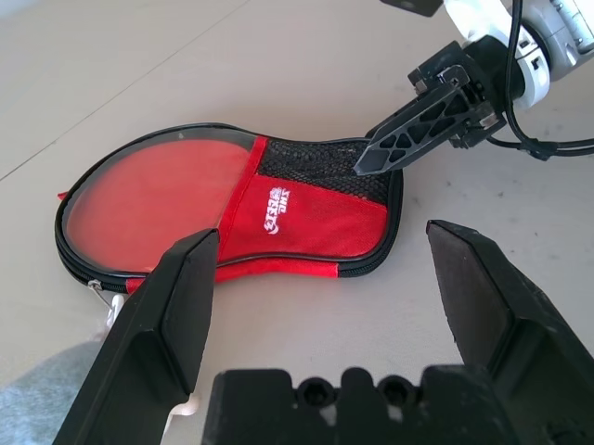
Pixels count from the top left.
Point to the case, then give the depth in inches.
306,209, 10 inches
